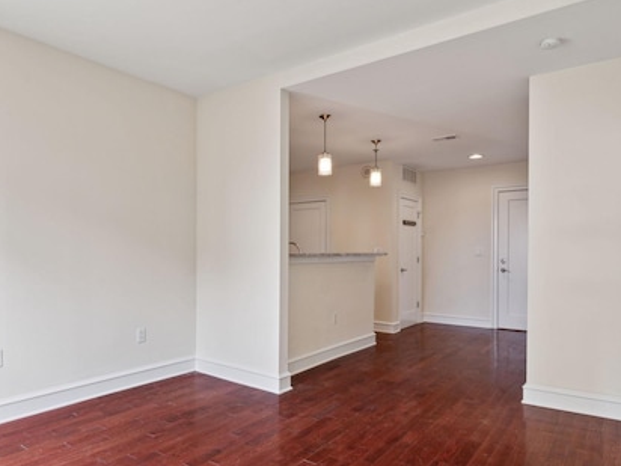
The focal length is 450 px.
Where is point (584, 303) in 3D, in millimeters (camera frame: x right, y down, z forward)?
(1979, 528, 3575)

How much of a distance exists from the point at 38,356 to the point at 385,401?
267cm

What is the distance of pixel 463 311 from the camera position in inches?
292

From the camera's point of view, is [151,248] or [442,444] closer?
[442,444]

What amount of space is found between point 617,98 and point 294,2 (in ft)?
7.86

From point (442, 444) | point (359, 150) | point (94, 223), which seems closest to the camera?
point (442, 444)

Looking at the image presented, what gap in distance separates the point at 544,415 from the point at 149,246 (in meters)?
3.38

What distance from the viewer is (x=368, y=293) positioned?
5644mm

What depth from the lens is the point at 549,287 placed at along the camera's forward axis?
145 inches

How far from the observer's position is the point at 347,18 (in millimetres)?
3002

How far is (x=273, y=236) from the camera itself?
3.82 metres

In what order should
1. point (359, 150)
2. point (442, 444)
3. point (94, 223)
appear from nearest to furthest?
point (442, 444) → point (94, 223) → point (359, 150)

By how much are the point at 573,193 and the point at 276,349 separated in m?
2.56

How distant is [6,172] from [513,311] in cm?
677

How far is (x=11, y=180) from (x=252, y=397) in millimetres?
2457

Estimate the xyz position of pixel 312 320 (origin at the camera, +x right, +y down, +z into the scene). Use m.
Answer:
(0.00, 0.90, 4.58)

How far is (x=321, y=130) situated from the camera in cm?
520

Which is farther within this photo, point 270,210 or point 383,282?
point 383,282

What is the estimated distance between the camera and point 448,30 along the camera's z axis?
3.08 m

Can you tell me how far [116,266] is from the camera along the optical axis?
11.7ft

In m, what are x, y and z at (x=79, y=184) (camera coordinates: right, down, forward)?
(-1.82, -0.38, 3.28)

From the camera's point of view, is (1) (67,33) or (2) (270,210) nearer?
(1) (67,33)

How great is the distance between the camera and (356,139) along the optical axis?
18.4 feet
